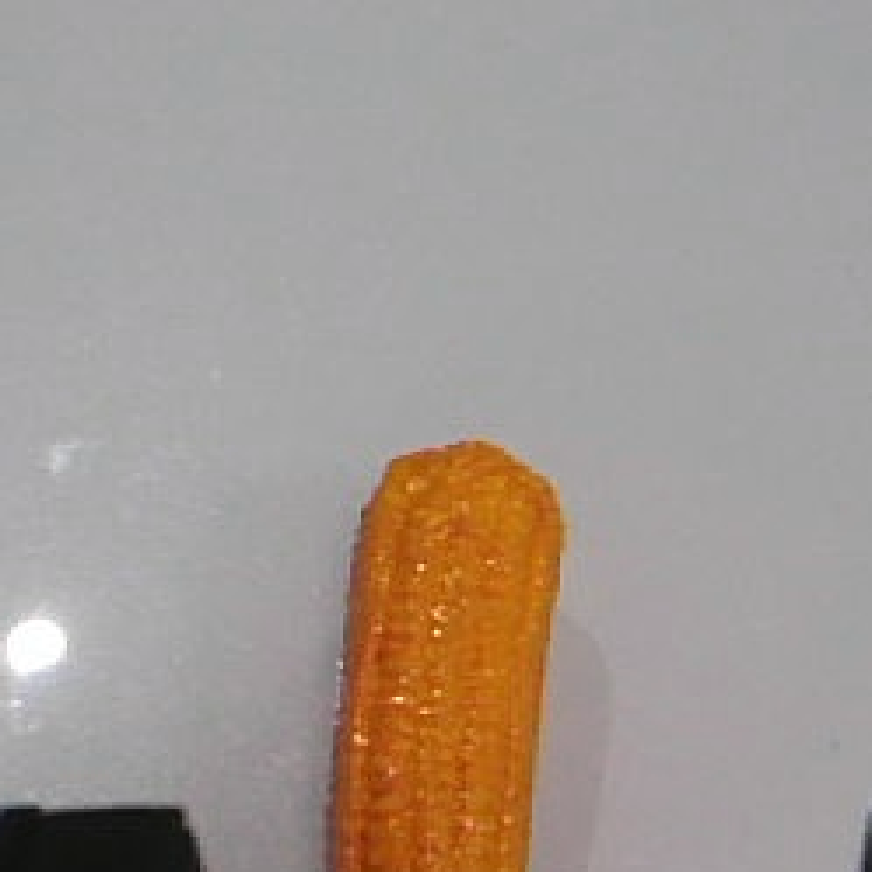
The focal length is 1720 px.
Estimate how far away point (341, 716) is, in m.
0.353
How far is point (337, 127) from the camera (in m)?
0.504
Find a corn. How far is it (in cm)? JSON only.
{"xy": [453, 586], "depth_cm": 36.1}
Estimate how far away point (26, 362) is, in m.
0.446
